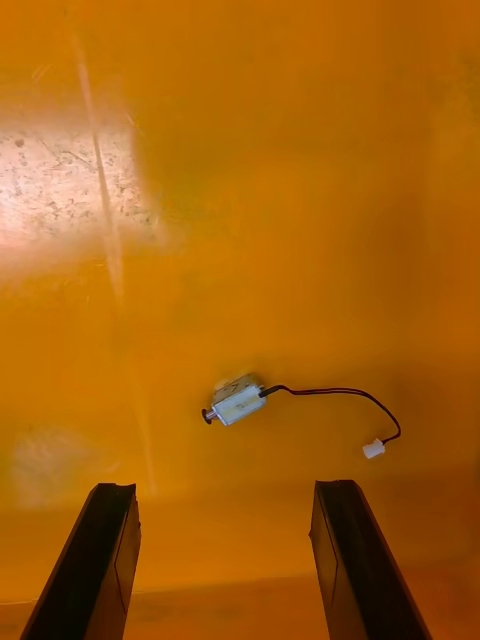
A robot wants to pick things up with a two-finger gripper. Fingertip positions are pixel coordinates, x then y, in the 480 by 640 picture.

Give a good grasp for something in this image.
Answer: [[220, 362], [260, 426]]

